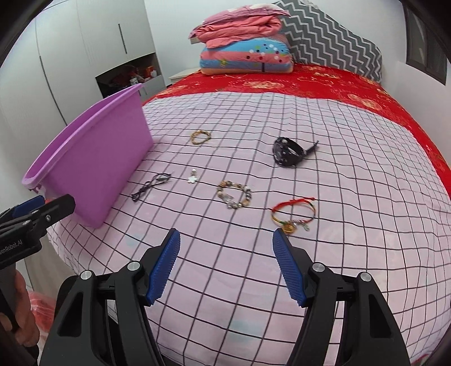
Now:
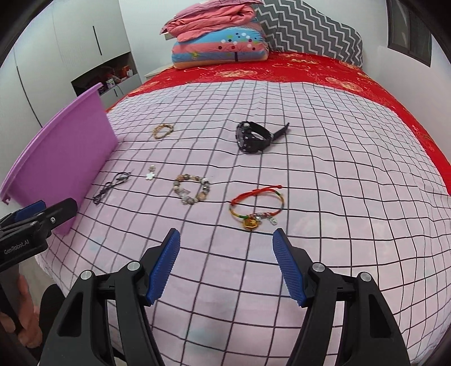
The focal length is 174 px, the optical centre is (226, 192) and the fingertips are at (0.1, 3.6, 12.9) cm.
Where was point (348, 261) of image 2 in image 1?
[364, 265]
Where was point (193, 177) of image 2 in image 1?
[236, 185]
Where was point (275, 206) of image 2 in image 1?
[308, 215]
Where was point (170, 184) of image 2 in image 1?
[213, 189]
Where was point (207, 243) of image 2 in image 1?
[252, 244]
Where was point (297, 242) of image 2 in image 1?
[324, 246]
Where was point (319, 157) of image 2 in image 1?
[343, 175]
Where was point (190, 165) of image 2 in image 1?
[231, 173]
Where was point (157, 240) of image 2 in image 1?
[203, 240]
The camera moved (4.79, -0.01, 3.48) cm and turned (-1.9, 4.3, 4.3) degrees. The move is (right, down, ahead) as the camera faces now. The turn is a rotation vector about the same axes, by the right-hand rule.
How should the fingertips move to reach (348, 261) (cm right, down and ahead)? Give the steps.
Same point in image 1: (364, 265)
Lens distortion: too large to triangulate
Depth by eye ≈ 16.8 cm
Right of the camera ≈ 15.7 cm
Down from the camera ≈ 9.0 cm
Offset = (right, down, depth) - fingertips = (15.7, 9.0, 16.8) - (0.1, 3.6, 12.9) = (15.6, 5.4, 3.9) cm
Between the fingers? no
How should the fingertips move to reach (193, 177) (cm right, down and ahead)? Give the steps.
Same point in image 1: (236, 185)
Lens distortion: small
With the camera's turn undone = (236, 185) rotated by (1.9, -4.3, -4.3) degrees = (222, 179)
Disparity in x = 222 - 193 = 29 px
Pixels from centre = 222 - 226 = -4 px
Depth = (focal length · move right - pixels from centre · move ahead) / disparity = (174 · 4.79 - (-4) · 3.48) / 29 = (833.46 - (-13.92)) / 29 = 847.38 / 29 = 29.2 cm
Right of the camera = (x - centre x) · depth / focal length = (193 - 226) · 29.2 / 174 = -5.5 cm
Down from the camera = (y - centre y) · depth / focal length = (177 - 192) · 29.2 / 174 = -2.5 cm
Offset = (right, down, depth) - fingertips = (-5.5, -2.5, 29.2) - (0.1, 3.6, 12.9) = (-5.6, -6.1, 16.3) cm
Between the fingers? no
